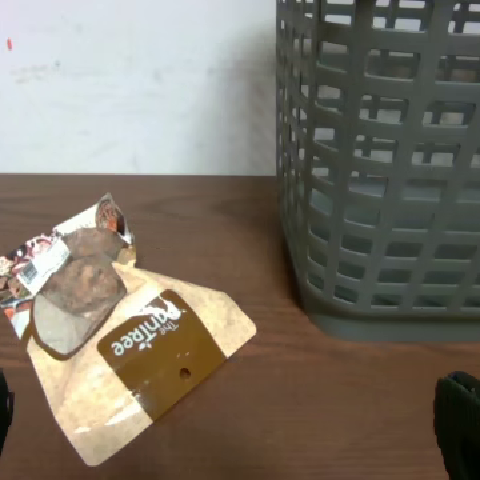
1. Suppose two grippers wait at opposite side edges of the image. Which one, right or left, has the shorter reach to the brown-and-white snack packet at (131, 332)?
Left
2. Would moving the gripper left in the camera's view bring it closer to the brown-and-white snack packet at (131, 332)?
Yes
